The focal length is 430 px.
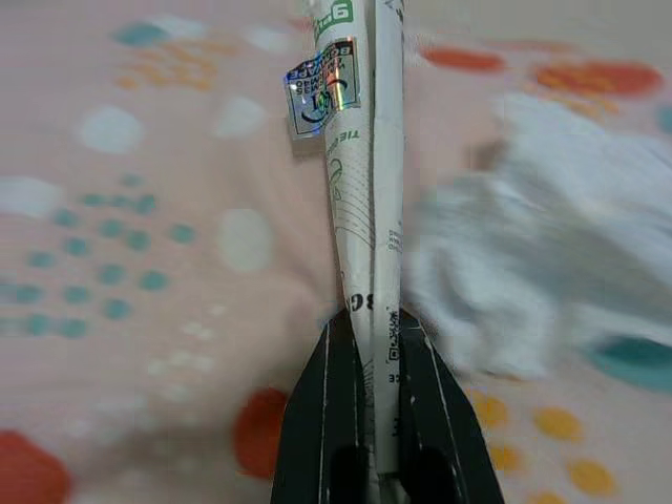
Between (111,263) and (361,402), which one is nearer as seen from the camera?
(361,402)

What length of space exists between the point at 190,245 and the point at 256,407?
0.056m

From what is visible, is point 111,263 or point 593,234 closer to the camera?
point 593,234

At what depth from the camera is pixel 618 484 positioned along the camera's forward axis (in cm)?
8.2

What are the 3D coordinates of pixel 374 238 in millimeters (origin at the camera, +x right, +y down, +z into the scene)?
(8, -2, 95)

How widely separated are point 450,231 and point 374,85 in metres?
0.043

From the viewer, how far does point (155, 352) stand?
4.46 inches

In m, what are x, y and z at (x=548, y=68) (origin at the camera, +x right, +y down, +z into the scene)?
(0.080, -0.068, 0.161)

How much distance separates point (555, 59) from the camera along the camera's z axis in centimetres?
16.5

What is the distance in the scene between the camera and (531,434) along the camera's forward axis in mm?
88

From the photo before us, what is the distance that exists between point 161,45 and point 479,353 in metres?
0.199

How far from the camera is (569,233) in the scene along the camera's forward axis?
0.095 m

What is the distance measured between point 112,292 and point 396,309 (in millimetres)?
90

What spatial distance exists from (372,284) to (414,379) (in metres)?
0.022

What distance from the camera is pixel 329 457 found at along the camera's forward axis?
0.066 meters

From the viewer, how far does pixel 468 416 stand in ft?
0.242

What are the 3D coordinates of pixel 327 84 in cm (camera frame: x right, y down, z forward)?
(-0.3, -4.4, 11.5)

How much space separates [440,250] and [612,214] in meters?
0.038

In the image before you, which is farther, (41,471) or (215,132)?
(215,132)

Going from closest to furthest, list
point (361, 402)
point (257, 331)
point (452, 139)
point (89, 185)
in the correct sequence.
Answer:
point (361, 402) → point (257, 331) → point (452, 139) → point (89, 185)

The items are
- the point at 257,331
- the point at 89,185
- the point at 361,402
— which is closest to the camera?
the point at 361,402

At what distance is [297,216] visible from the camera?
4.94 inches

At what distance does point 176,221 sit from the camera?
0.139 m
